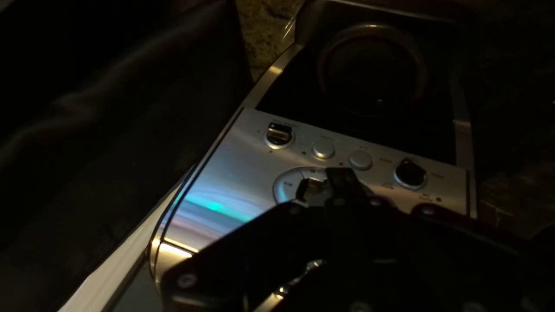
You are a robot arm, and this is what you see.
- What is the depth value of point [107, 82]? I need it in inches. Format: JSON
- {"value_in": 14.1}
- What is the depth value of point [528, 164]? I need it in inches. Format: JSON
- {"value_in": 18.0}
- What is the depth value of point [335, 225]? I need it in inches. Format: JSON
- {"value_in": 4.2}
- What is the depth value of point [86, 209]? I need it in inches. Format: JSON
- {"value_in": 14.0}
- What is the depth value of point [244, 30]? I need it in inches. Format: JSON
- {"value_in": 18.0}
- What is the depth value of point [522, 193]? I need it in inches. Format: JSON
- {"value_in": 19.4}
